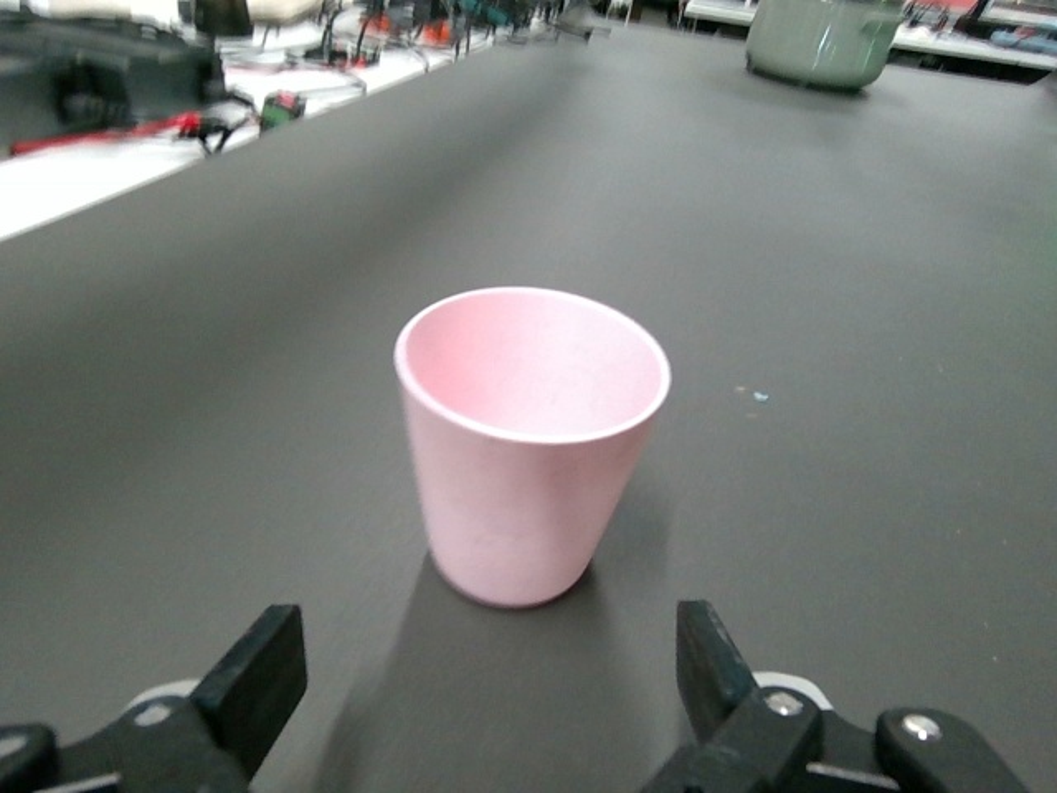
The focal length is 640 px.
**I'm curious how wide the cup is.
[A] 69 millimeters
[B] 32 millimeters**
A

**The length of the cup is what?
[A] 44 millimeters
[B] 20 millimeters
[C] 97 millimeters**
C

